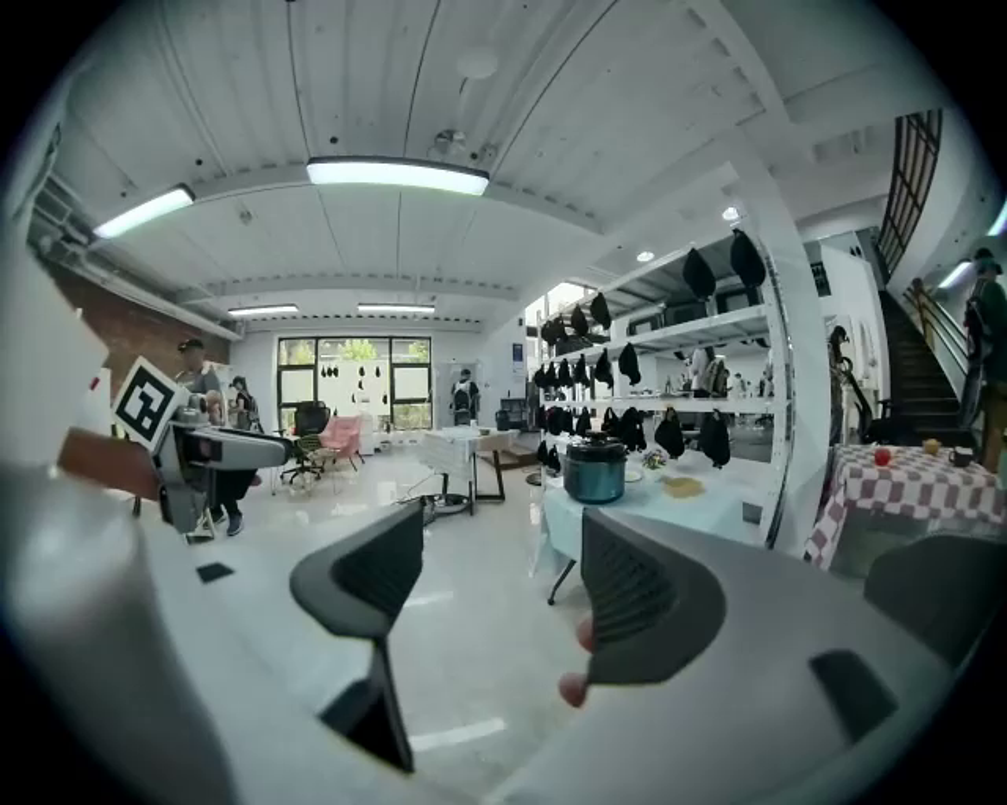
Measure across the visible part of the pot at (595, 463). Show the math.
Physical span ~ 23.4 cm
Edge pixels: (565, 466), (624, 469)
Span in pixels = sqrt((624 - 565)**2 + (469 - 466)**2) = 59 px
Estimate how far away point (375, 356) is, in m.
4.933
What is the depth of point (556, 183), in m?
1.637
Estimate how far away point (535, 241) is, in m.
2.501
